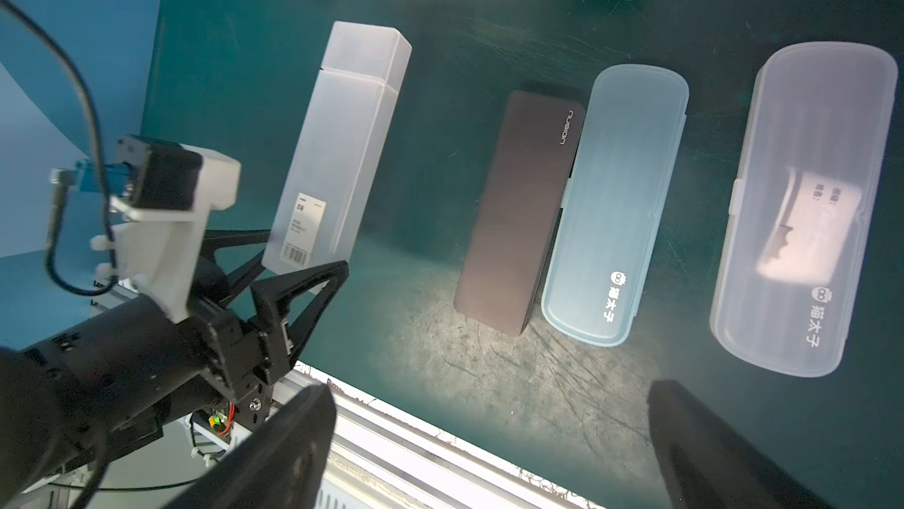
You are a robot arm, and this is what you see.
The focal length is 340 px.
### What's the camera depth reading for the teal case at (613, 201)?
11 inches

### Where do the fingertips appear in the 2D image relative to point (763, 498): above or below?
Above

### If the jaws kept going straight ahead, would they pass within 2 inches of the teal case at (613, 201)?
Nope

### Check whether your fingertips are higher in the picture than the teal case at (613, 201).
Nope

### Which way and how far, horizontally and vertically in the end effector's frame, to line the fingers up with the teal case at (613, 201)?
Right 4 inches, down 1 inch

